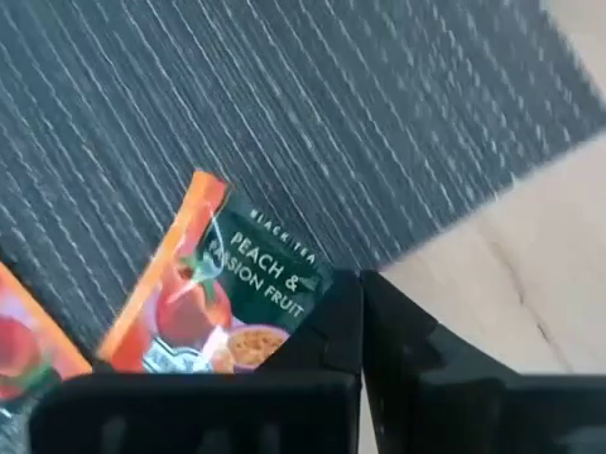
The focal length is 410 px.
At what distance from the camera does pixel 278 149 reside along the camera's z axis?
0.133 metres

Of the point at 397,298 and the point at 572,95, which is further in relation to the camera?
the point at 572,95

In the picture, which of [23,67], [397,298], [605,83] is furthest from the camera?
[23,67]

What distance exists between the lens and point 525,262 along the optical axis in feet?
0.411

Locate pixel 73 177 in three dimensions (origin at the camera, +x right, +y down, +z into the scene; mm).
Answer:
(-77, -17, 141)

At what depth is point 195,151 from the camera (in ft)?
0.446

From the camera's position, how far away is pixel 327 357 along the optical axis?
0.063m

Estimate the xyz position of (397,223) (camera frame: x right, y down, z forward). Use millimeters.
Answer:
(30, -1, 129)

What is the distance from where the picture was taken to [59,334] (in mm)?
139

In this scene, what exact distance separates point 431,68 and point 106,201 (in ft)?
0.376

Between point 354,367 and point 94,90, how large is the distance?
0.129 metres

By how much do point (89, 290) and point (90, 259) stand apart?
11 millimetres

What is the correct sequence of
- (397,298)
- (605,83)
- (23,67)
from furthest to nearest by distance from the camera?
(23,67) → (605,83) → (397,298)

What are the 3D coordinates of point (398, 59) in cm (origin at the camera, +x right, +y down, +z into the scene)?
(3.0, -5.3, 12.9)

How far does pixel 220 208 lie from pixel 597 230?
11.9 centimetres

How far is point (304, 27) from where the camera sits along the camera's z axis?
132 mm

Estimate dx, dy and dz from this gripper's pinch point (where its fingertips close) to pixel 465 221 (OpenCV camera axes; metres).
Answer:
(0.035, -0.020, 0.019)

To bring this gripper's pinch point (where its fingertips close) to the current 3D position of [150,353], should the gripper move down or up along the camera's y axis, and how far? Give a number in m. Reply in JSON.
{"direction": "down", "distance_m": 0.023}

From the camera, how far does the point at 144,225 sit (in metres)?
0.138

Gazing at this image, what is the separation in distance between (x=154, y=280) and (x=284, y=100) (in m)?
0.072

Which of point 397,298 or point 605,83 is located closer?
point 397,298

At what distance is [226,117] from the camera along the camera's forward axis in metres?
0.135

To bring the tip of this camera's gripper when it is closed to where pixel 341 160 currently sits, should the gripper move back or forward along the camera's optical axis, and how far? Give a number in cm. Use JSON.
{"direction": "forward", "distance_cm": 2.2}

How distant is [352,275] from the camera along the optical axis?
0.101 meters

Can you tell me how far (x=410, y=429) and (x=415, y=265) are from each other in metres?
0.066

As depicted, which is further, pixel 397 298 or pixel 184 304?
pixel 184 304

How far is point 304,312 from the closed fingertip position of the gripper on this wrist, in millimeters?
27
